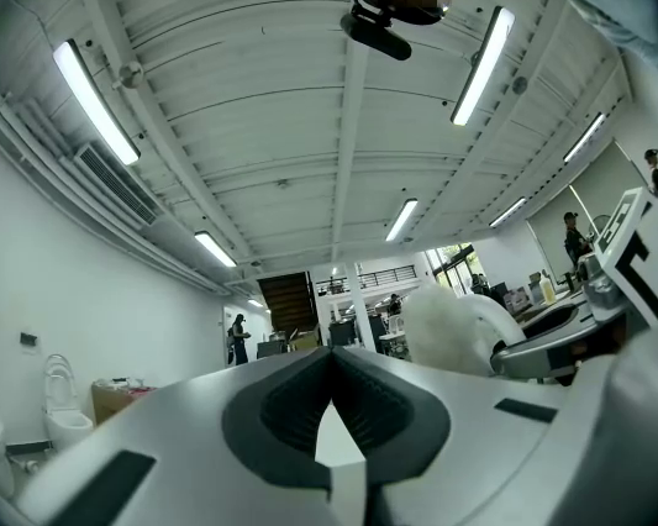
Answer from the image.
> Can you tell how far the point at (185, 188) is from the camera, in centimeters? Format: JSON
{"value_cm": 184.1}
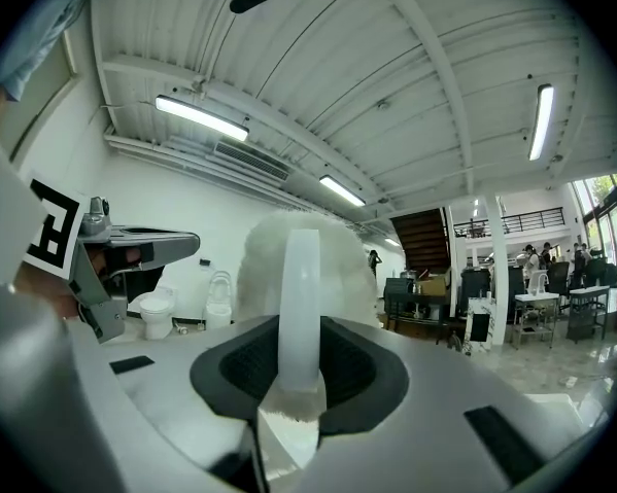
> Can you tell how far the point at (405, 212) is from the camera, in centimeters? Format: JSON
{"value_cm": 331.7}
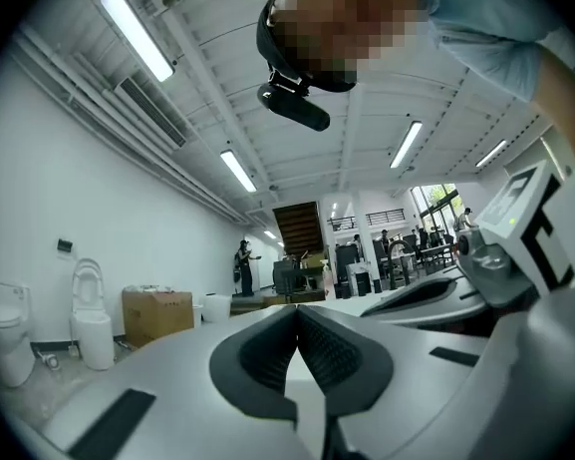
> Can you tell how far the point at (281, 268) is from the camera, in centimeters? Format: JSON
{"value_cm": 374.1}
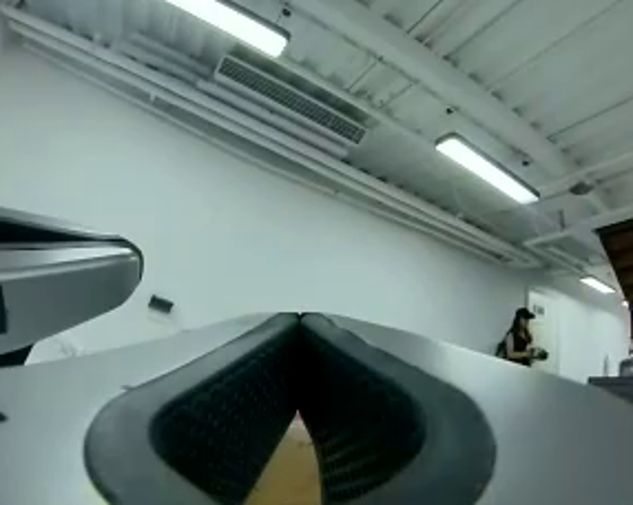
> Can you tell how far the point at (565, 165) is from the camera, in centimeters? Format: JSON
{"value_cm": 241.8}
